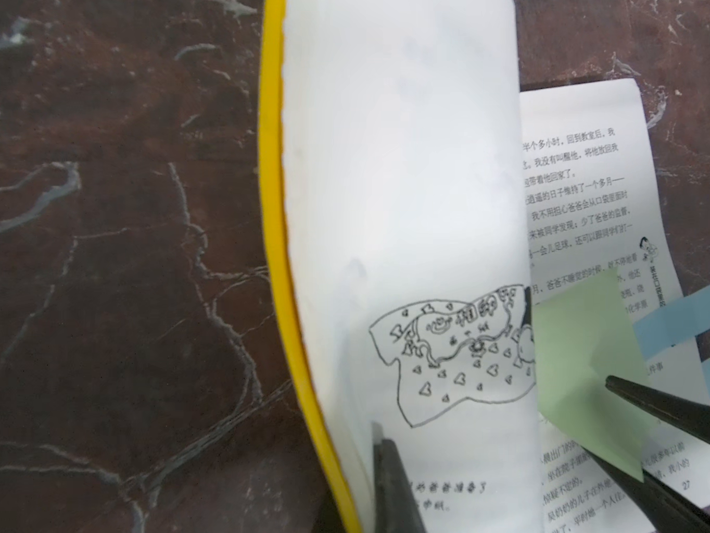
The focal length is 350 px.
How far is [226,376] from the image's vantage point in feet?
0.457

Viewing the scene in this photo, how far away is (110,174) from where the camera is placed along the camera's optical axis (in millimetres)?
133

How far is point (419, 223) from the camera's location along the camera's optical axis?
100mm

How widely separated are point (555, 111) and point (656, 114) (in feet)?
0.318

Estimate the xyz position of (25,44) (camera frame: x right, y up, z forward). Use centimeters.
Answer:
(-11.9, 7.5, 12.8)

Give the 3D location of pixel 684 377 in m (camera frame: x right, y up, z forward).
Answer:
(0.172, -0.054, 0.178)

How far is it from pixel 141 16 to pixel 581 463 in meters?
0.261

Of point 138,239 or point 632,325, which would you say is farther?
point 632,325

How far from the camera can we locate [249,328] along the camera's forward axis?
142 mm

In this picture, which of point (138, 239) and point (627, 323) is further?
point (627, 323)

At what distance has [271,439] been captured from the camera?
142 mm

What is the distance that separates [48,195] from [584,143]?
0.232 m

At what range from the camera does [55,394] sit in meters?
0.125

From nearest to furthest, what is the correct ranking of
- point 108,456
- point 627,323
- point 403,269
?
point 403,269
point 108,456
point 627,323

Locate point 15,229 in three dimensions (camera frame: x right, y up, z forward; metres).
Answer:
(-0.118, 0.012, 0.125)

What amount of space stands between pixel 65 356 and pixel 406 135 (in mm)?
136

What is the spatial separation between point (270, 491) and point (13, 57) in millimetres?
177

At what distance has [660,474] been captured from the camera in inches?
6.73

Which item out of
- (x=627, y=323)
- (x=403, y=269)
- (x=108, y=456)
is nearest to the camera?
(x=403, y=269)

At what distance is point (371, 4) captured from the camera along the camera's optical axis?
9.5 cm

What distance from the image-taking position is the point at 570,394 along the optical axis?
0.525 feet

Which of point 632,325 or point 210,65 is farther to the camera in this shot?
point 632,325

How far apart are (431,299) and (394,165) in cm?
3.7
